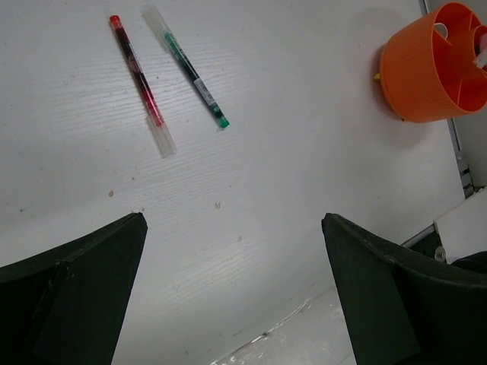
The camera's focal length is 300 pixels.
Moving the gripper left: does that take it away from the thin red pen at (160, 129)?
No.
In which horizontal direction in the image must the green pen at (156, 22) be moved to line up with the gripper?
Right.
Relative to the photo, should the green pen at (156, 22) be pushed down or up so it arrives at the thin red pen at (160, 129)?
Down.
